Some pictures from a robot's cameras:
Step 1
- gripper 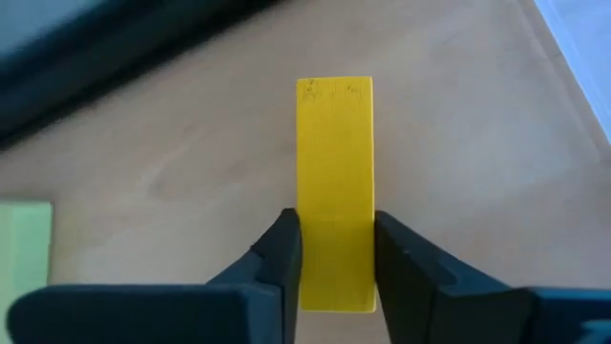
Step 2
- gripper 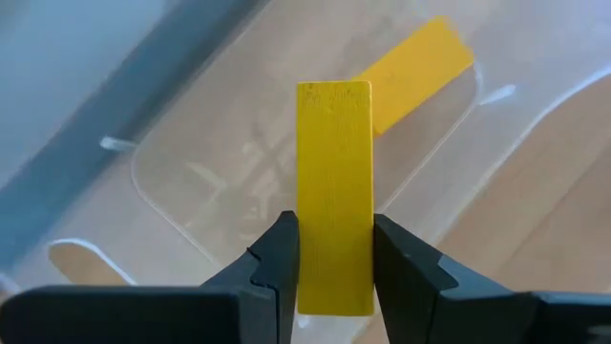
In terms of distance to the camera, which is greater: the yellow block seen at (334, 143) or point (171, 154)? Point (171, 154)
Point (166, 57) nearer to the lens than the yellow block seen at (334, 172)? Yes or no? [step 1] No
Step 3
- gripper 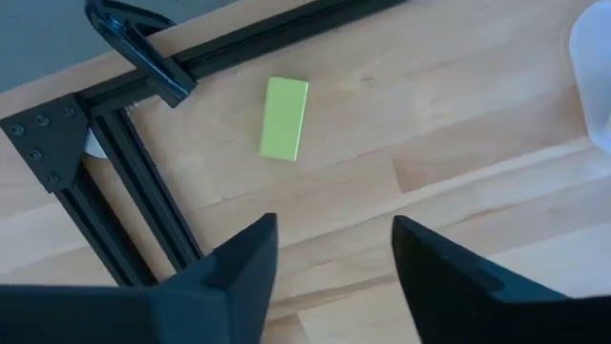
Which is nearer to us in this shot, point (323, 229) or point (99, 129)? Point (99, 129)
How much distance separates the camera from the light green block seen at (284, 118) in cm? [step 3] 23.2 cm
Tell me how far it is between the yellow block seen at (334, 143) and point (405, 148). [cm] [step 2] 7.9 cm
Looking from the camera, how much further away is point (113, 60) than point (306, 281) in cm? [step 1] 2.0 cm
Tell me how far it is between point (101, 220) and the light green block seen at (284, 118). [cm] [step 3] 17.3 cm
